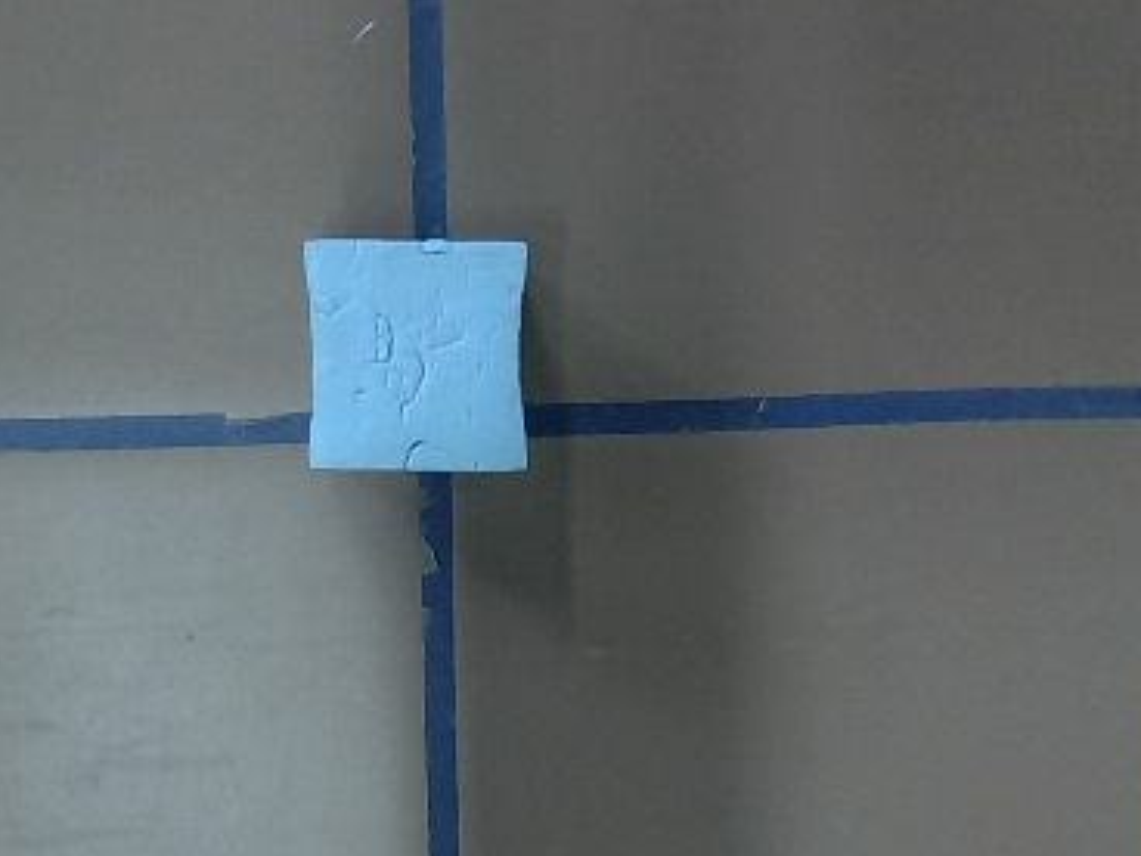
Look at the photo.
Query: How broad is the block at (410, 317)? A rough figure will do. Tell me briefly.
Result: Looks like 2 inches.
